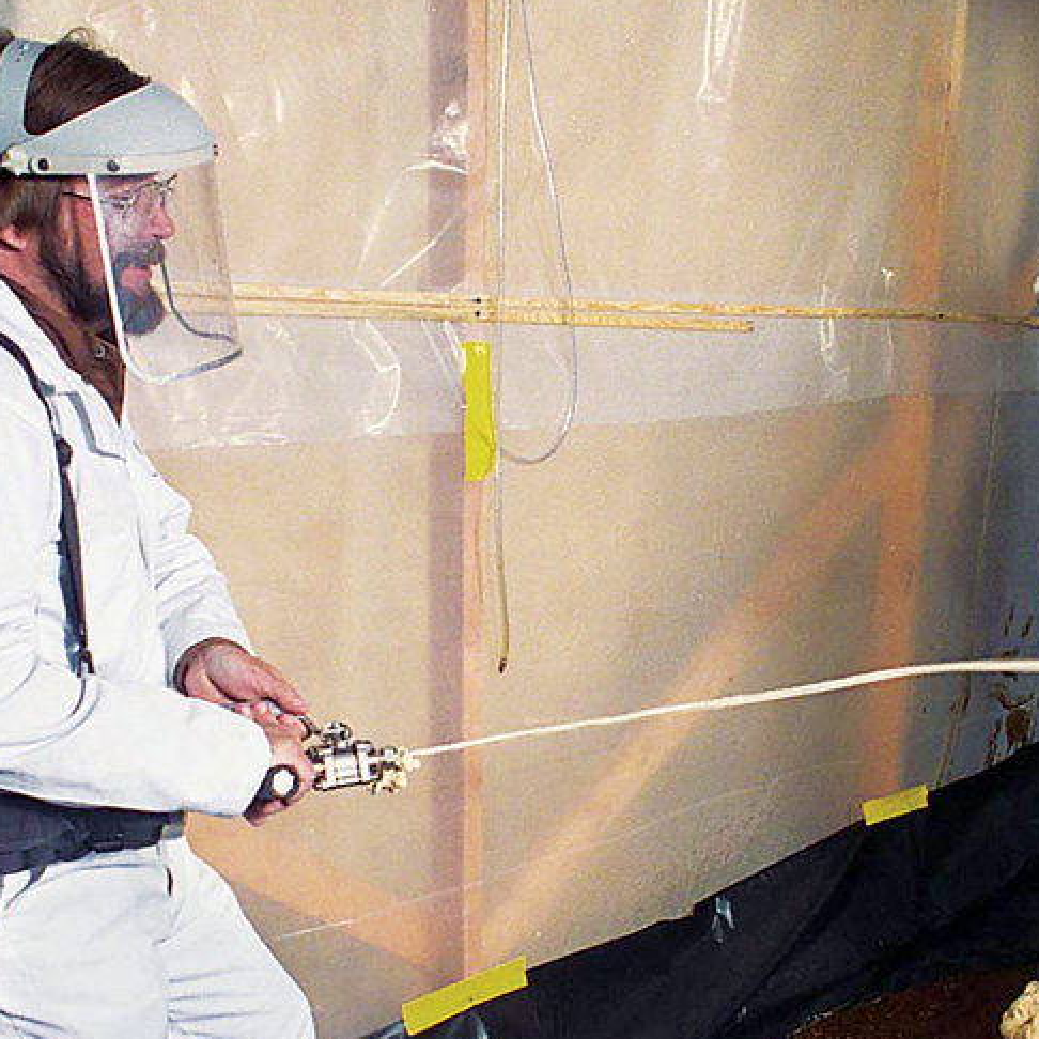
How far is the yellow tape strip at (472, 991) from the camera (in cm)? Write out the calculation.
Edge pixels: (402, 1023), (527, 969)
Physical size ≈ 22.3 cm
Size in pixels = √((527 − 402)² + (1023 − 969)²) = 136 px
Focal length ≈ 1560 px
Depth = focal length × physical size ÷ size in pixels = 1560 × 22.3 ÷ 136 = 255.8 cm
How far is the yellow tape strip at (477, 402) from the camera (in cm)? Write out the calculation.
Edge pixels: (477, 340), (481, 481)
Physical size ≈ 21.2 cm
Size in pixels = √((481 − 477)² + (481 − 340)²) = 141 px
Depth = focal length × physical size ÷ size in pixels = 1560 × 21.2 ÷ 141 = 234.6 cm
